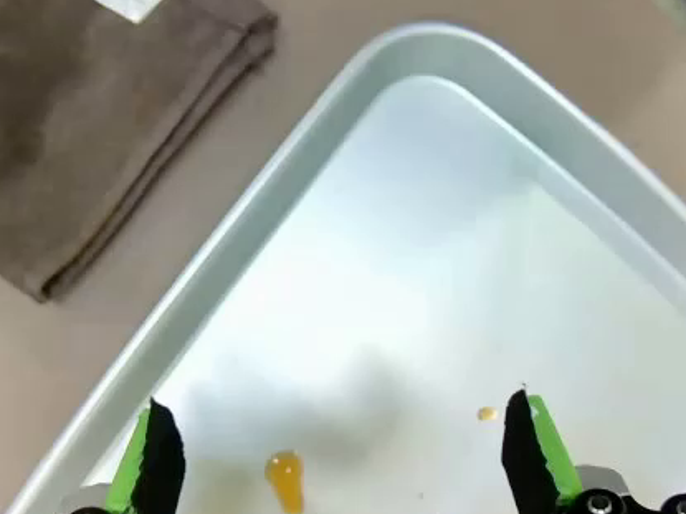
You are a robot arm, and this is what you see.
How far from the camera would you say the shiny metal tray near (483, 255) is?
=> 267 millimetres
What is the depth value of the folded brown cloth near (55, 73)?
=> 237 millimetres
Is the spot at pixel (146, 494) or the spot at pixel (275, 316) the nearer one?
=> The spot at pixel (146, 494)
